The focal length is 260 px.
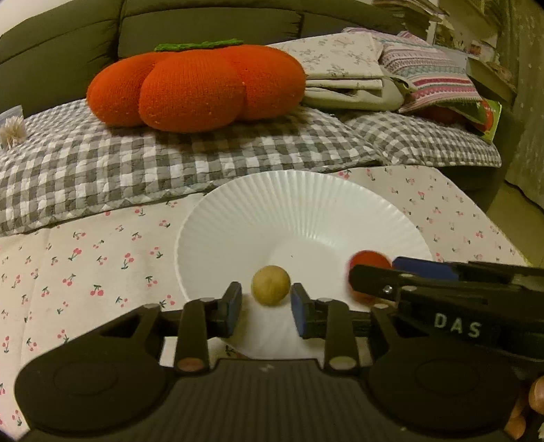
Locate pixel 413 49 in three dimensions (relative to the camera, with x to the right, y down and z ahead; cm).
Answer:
(38.5, -47.0, 50.7)

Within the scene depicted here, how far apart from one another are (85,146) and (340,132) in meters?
0.38

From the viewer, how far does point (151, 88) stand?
0.24 meters

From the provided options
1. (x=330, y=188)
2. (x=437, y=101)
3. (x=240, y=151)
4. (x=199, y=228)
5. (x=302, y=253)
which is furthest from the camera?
(x=437, y=101)

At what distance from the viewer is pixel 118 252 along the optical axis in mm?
218

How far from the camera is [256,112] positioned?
31.4cm

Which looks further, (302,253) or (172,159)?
(172,159)

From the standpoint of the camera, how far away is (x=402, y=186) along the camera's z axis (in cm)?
34.5

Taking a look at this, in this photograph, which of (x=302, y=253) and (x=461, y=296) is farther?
(x=302, y=253)

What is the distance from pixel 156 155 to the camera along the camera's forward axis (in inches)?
11.14

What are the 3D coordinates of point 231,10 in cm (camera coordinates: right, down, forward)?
(-12.0, -65.3, 59.1)

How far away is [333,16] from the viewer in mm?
700

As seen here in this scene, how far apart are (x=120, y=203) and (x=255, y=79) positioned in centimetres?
21.9

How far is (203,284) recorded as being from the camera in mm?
168

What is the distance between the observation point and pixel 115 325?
0.07m

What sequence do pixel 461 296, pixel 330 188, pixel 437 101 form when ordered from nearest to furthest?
pixel 461 296, pixel 330 188, pixel 437 101

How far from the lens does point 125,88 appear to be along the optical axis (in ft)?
0.80

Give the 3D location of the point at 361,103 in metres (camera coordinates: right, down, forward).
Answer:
(0.193, -0.254, 0.490)

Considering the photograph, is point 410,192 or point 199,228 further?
point 410,192

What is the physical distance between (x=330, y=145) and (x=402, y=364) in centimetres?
34.3

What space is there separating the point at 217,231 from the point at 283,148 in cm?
17.1

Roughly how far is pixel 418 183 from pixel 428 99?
293mm

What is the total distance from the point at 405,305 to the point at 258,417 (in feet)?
0.27
